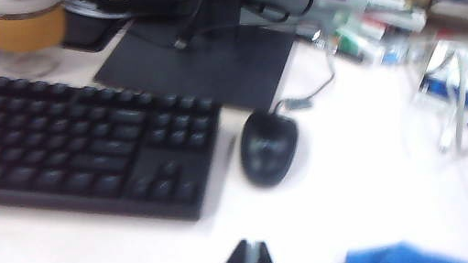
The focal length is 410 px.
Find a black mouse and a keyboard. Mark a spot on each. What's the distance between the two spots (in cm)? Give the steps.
Black mouse: at (269, 134), depth ≈ 44.1 cm
Keyboard: at (88, 149), depth ≈ 38.6 cm
Gap in the image plane ≈ 16.4 cm
Depth gap = 44.1 − 38.6 = 5.5 cm
Distance = √(gap in the image plane² + depth gap²) = √(16.4² + 5.5²) = 17.3 cm
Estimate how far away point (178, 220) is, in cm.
37.5
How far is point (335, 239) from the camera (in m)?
0.385
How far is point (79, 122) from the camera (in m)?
0.405
